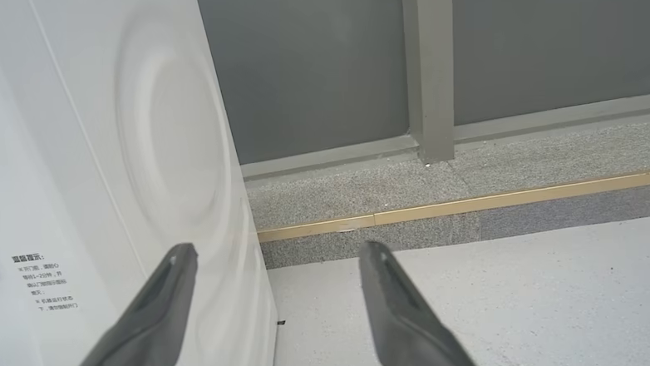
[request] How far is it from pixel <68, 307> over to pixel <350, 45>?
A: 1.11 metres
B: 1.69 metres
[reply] A
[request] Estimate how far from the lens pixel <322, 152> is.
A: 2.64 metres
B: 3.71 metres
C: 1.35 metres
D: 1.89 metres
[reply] C
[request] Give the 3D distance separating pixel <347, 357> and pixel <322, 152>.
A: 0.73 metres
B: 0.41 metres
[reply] A
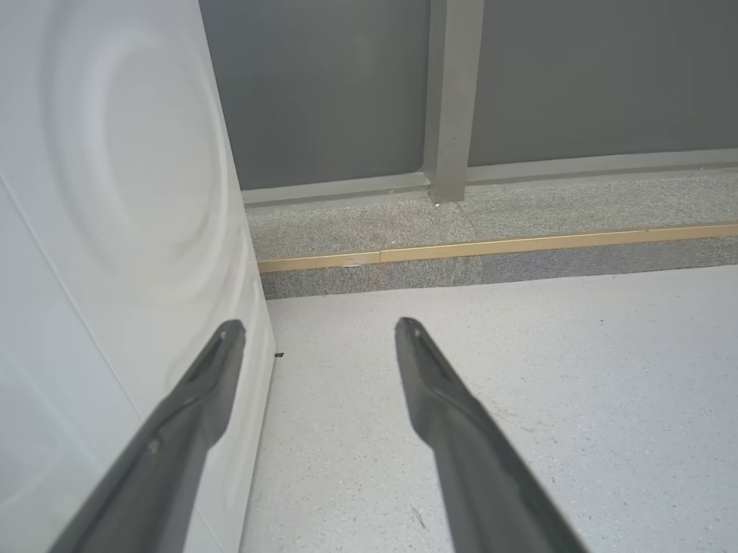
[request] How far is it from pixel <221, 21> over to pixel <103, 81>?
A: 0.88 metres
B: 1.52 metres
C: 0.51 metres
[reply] A
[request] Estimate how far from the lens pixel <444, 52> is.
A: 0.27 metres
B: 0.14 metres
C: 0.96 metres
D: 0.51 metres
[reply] C
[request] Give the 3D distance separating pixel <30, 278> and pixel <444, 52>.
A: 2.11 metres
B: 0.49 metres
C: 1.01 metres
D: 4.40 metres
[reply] C
